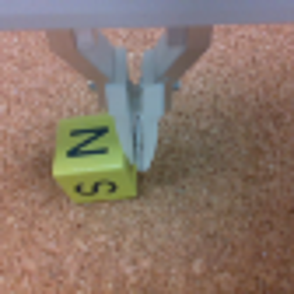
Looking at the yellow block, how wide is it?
3.5 centimeters
